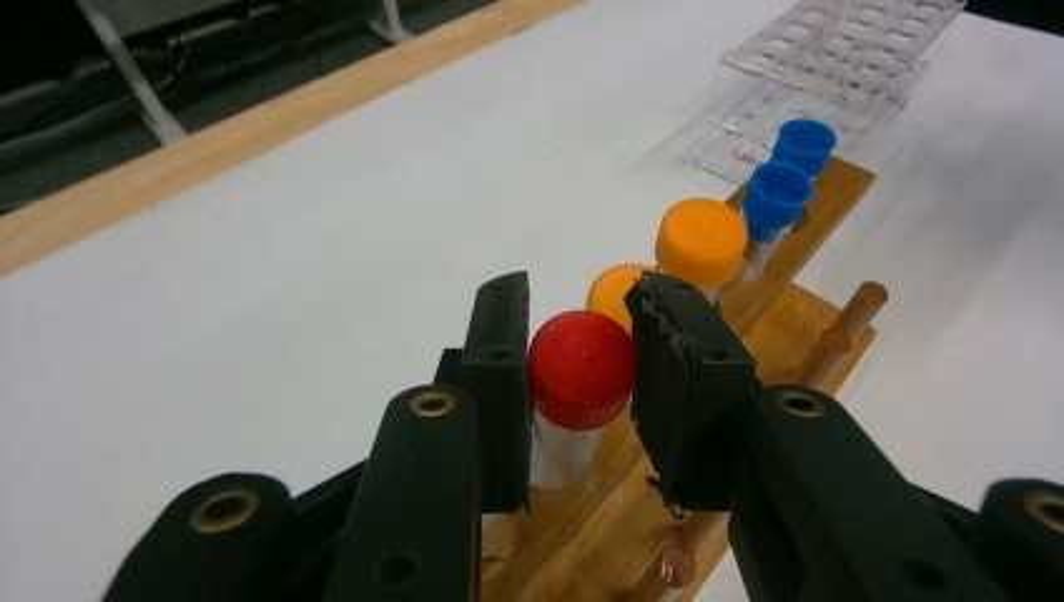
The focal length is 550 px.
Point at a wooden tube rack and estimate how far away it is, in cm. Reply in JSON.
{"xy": [611, 540], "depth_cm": 19.0}
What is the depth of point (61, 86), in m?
1.617
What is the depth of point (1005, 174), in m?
0.334
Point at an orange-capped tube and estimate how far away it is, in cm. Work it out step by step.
Pixel: (698, 247)
Endpoints: (662, 218), (740, 265)
Size in pixels = √((740 − 662)² + (265 − 218)²) = 91 px
Actual size ≈ 2.1 cm
Depth = focal length × actual size / size in pixels = 550 × 2.1 / 91 = 12.7 cm
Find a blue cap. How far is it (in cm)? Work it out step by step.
Pixel: (781, 186)
Endpoints: (748, 184), (795, 217)
Size in pixels = √((795 − 748)² + (217 − 184)²) = 57 px
Actual size ≈ 1.5 cm
Depth = focal length × actual size / size in pixels = 550 × 1.5 / 57 = 14.5 cm
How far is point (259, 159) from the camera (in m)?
0.366
